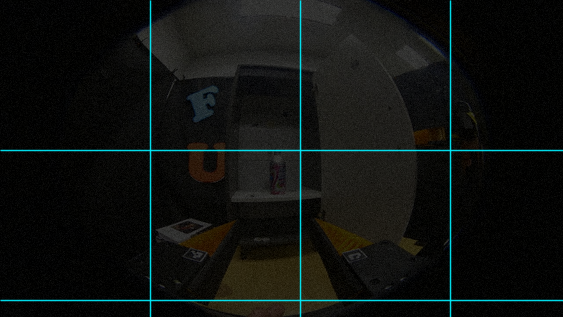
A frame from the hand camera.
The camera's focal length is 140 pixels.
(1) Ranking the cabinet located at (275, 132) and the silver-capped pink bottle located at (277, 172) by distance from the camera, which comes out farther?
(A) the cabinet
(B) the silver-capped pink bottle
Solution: A
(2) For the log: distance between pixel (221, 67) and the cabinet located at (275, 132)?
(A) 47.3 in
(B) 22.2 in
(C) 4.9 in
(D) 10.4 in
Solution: A
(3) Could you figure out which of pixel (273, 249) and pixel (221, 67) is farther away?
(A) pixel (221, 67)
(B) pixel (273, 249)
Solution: A
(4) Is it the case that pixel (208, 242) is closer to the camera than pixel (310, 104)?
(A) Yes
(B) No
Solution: A
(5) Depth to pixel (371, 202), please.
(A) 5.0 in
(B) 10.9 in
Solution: B
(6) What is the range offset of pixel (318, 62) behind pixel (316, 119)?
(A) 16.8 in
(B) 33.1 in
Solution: B
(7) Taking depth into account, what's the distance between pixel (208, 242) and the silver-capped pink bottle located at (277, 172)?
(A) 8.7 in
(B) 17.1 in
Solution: B
